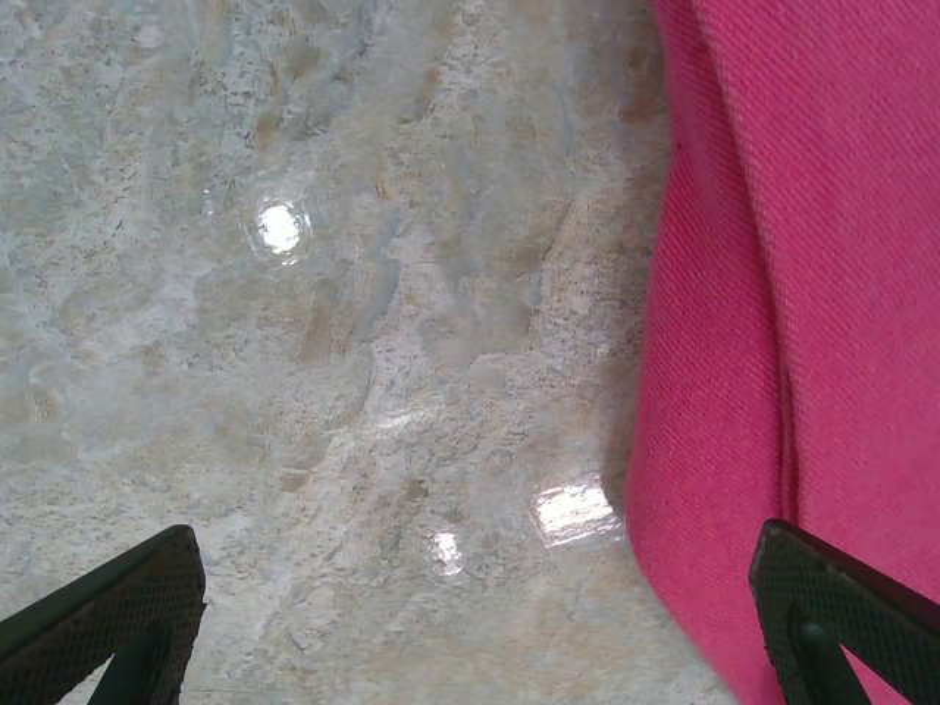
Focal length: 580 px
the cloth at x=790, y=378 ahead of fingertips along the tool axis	53 mm.
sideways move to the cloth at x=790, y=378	77 mm to the right.
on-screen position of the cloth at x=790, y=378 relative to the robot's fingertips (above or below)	Above.
